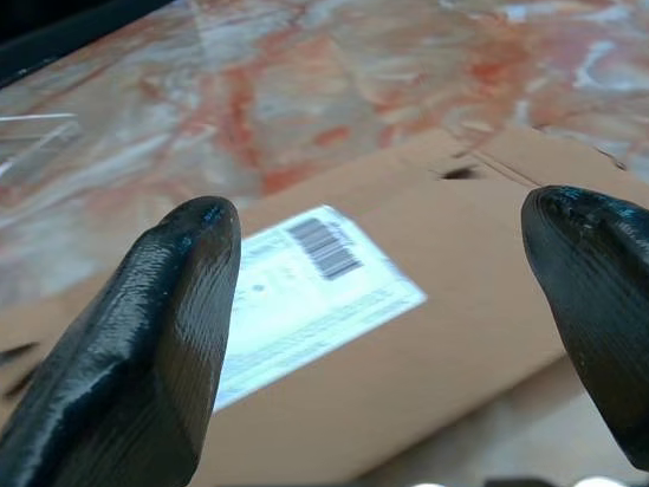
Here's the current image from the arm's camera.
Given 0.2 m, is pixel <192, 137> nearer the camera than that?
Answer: no
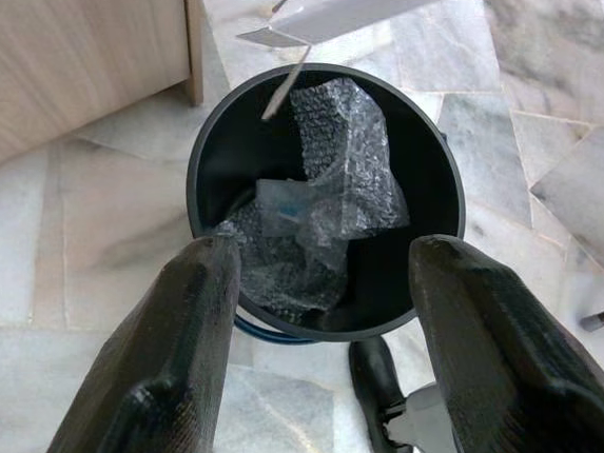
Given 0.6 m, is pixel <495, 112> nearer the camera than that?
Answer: no
